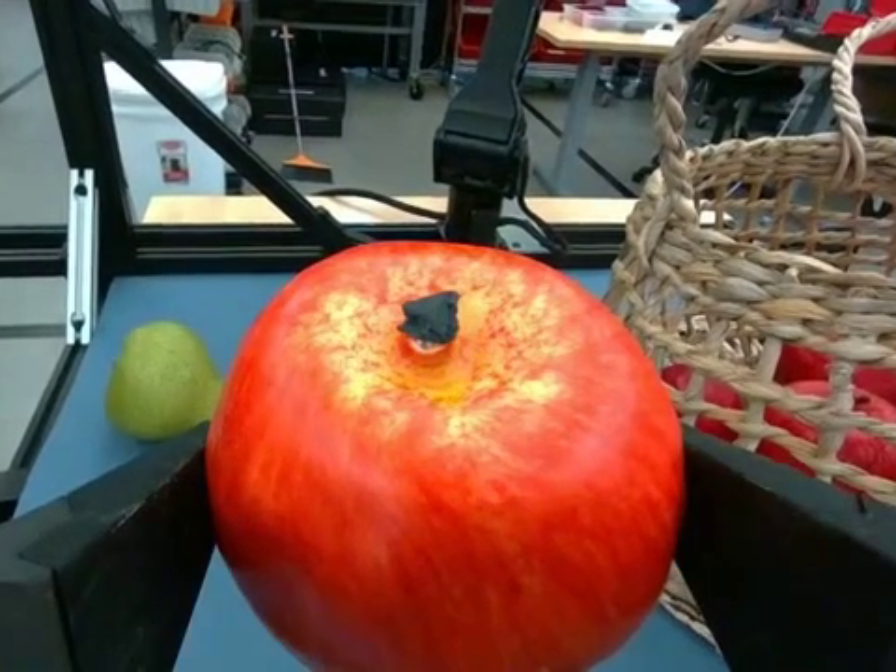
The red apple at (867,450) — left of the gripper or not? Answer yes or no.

no

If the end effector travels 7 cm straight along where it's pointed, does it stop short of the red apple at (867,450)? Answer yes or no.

yes

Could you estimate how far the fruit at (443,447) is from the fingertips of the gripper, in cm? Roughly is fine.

about 4 cm

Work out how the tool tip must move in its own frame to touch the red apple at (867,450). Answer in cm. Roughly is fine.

17 cm right, 6 cm down and 10 cm forward

